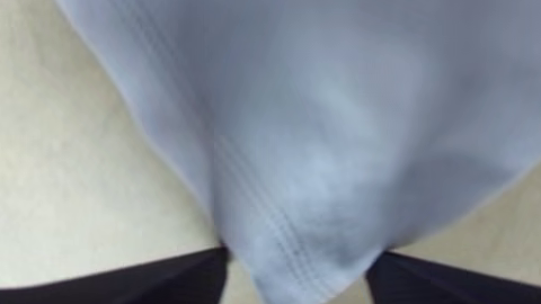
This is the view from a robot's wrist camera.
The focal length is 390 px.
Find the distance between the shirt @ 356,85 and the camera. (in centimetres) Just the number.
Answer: 9.9
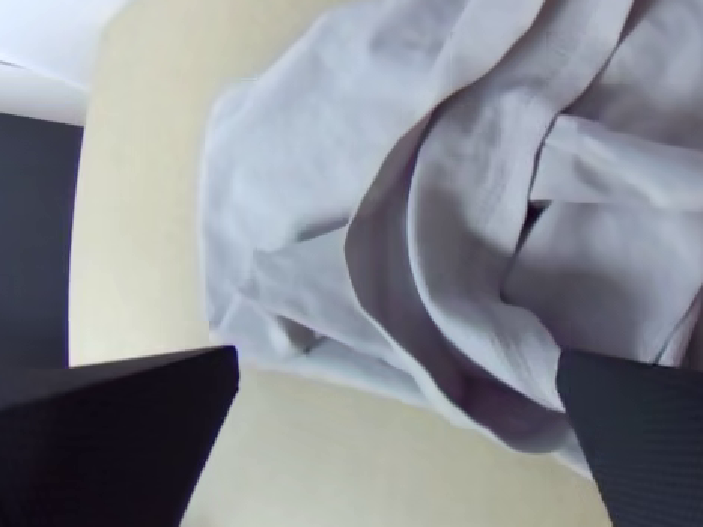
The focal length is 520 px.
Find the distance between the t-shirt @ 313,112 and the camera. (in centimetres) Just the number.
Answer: 24.1
